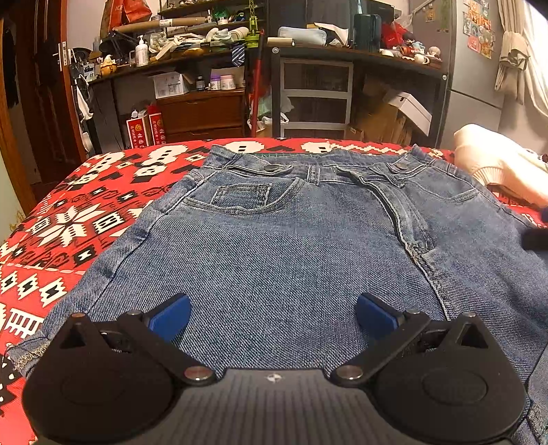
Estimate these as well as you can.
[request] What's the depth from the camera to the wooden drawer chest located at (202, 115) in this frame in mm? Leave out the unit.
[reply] 1312
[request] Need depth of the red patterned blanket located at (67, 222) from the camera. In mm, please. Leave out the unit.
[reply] 242
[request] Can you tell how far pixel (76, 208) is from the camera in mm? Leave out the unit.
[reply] 267
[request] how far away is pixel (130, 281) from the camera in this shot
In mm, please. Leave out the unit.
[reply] 161
